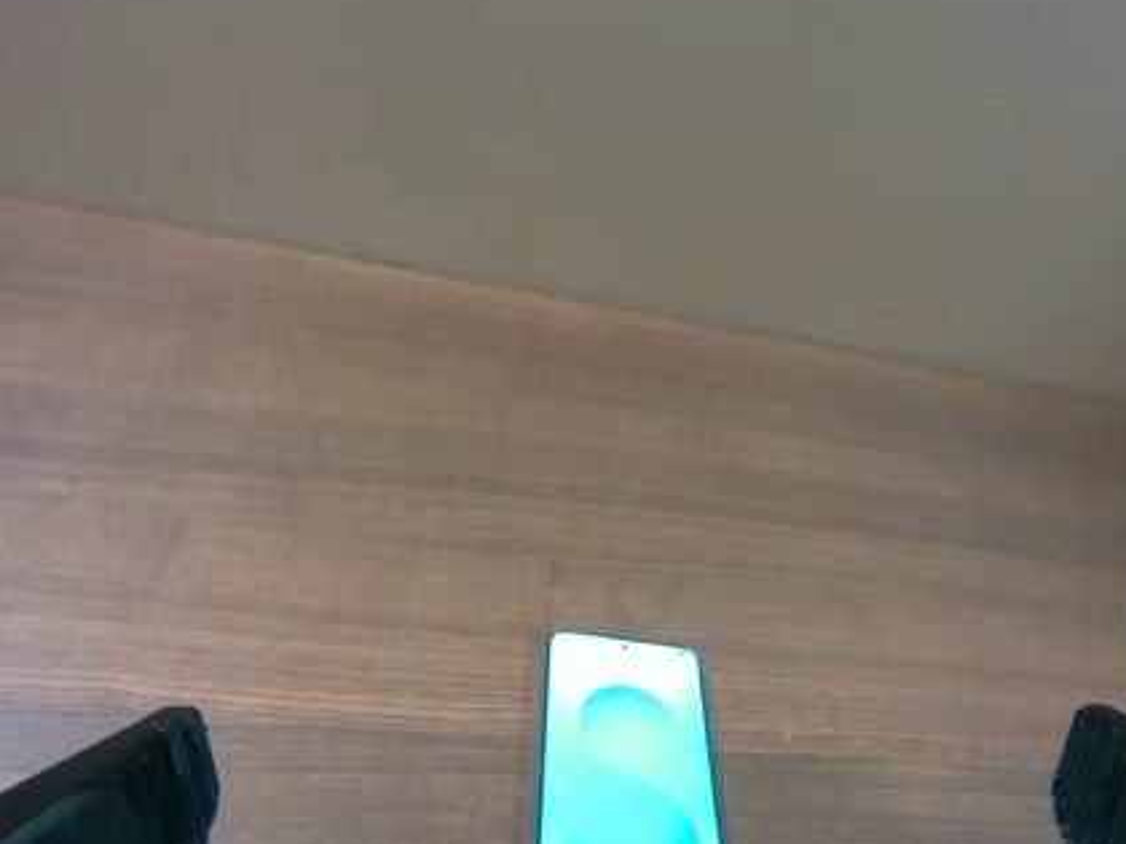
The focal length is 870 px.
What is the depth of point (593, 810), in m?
0.319
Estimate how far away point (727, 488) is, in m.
0.516
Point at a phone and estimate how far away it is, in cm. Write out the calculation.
Location: (631, 829)
Endpoints: (540, 778), (714, 778)
Span in pixels = 714 - 540 = 174 px
Real span: about 6.9 cm
Depth = focal length * real span / span in pixels = 870 * 6.9 / 174 = 34.5 cm
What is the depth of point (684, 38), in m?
0.558
